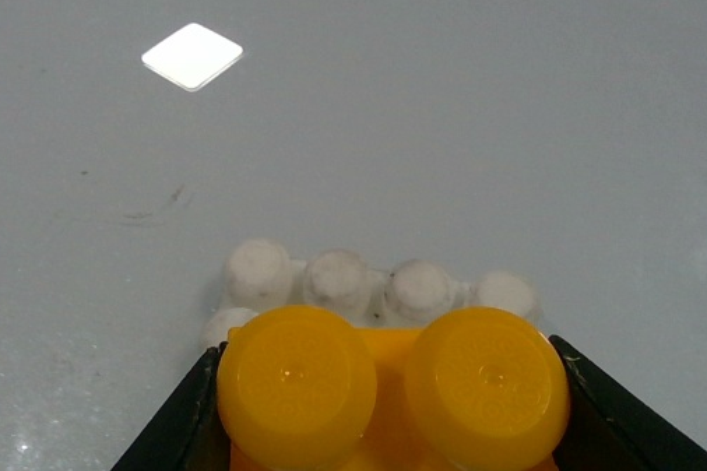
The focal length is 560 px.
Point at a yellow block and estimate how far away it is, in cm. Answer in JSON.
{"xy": [355, 418], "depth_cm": 8.3}
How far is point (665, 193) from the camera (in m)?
0.282
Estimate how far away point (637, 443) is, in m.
0.072
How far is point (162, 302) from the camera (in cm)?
24.3
